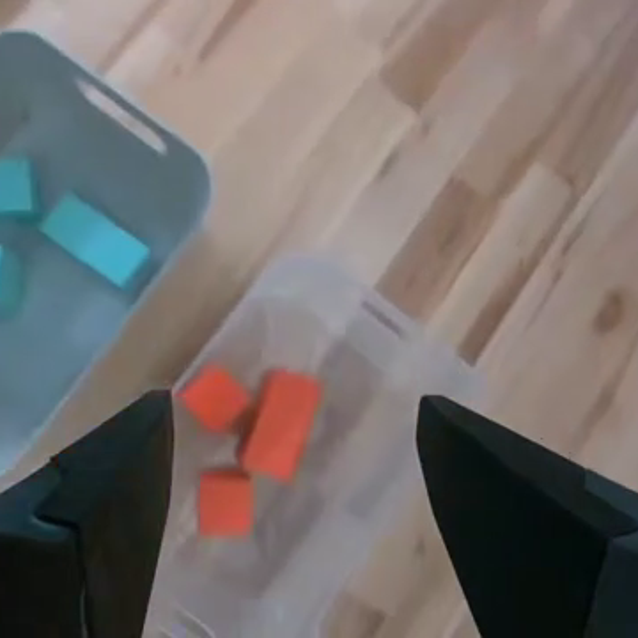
Distance from the fingertips to the cyan block @ <77, 227>: 27.2 centimeters.
Viewed through the wrist-mounted camera, the red-orange rectangular block @ <227, 484> is displaced vertically from the gripper's boresight by 14.1 centimeters down.
Right now, the orange block @ <275, 443> is 22.6 centimeters from the gripper tips.
To line the gripper up with the cyan cube @ <2, 176> in its own frame, it must move 2.4 centimeters up.
Along the gripper's pointing direction, the red-orange rectangular block @ <227, 484> lies ahead of the fingertips by 17.7 centimeters.
To center on the cyan cube @ <2, 176>, the arm must translate left.
For the fingertips to be even with the cyan cube @ <2, 176>, the arm must advance 23.3 centimeters.
The arm's lateral step to align the jaws with the red-orange rectangular block @ <227, 484> is 3.0 centimeters left.
